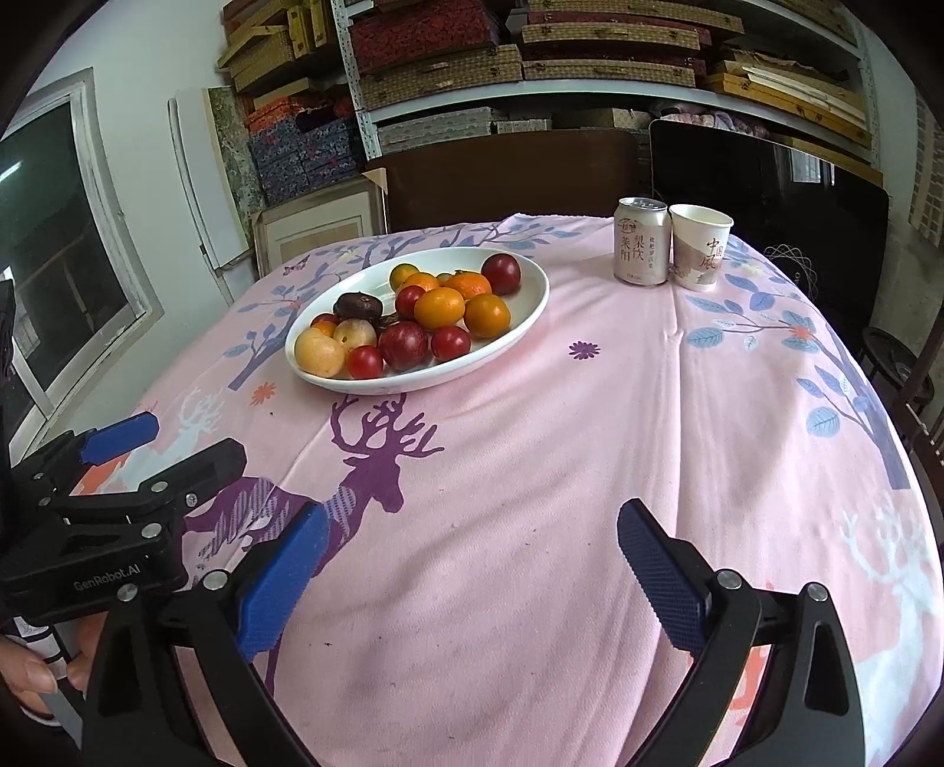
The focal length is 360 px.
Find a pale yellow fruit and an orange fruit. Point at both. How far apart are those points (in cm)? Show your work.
Pale yellow fruit: at (319, 355), depth: about 25.4 cm
Orange fruit: at (441, 307), depth: about 27.4 cm
Difference in the image plane: about 9.8 cm
Depth difference = 27.4 - 25.4 = 2.0 cm
Total distance = sqrt(difference in the image plane^2 + depth difference^2) = sqrt(9.8^2 + 2.0^2) = 10.0 cm
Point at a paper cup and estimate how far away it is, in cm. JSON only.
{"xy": [700, 230], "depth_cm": 27.8}
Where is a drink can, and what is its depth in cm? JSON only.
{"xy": [641, 222], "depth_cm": 30.5}
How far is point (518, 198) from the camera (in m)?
1.005
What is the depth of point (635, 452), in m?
0.206
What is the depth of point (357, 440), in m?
0.251
